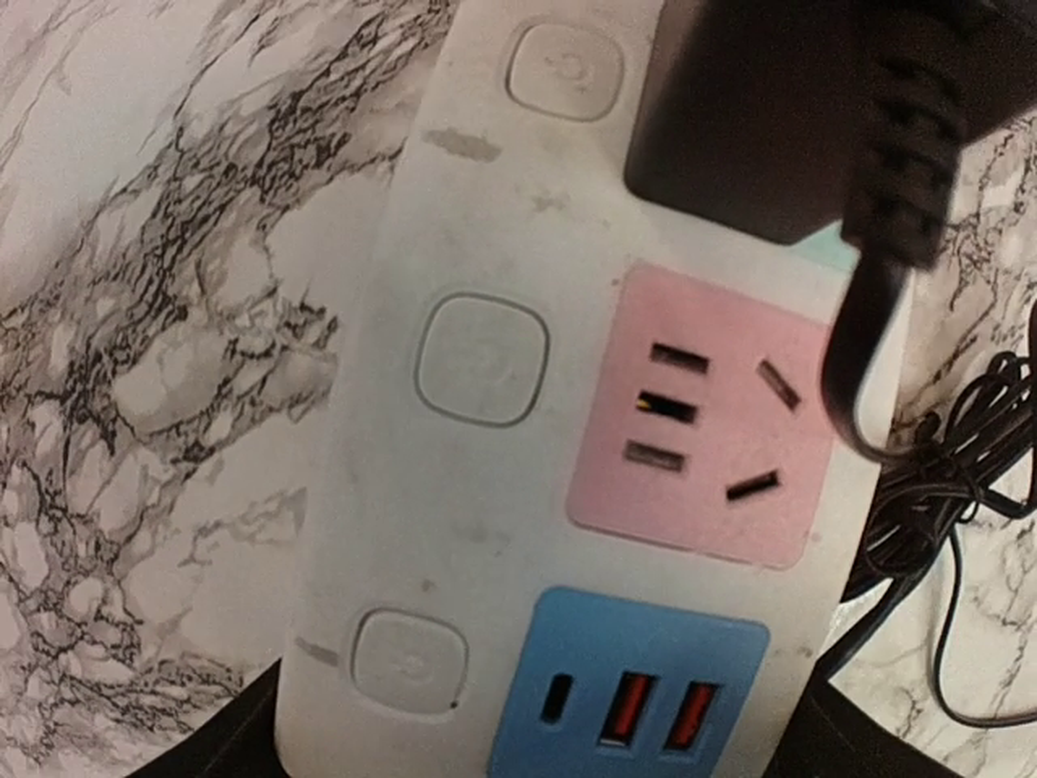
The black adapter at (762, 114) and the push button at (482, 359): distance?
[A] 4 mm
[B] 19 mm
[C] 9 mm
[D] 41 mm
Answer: D
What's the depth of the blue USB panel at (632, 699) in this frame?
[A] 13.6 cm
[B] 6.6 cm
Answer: B
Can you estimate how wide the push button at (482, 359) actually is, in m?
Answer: 0.016 m
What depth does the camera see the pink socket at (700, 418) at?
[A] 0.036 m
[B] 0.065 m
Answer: B
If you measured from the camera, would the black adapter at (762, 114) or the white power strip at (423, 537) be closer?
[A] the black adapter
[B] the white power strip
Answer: A
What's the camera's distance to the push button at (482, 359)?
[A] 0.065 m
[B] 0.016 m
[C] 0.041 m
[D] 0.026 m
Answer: A
